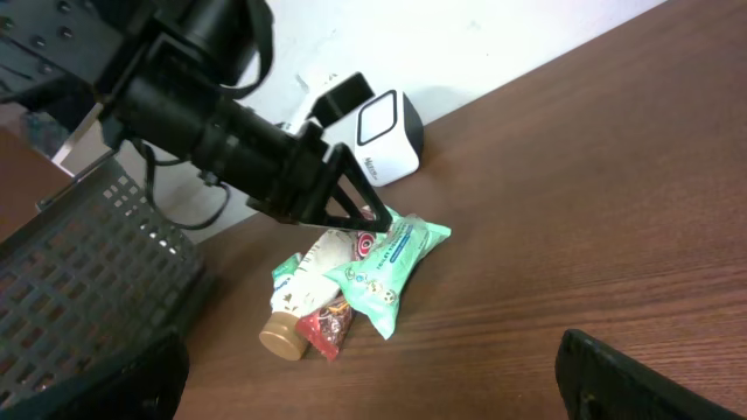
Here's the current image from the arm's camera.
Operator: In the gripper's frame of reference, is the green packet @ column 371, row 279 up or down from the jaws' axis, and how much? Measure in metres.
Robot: down 0.129
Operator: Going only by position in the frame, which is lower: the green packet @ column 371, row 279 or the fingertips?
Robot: the fingertips
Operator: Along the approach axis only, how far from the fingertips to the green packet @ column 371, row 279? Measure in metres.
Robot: 0.213
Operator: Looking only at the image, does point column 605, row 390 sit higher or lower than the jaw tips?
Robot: lower
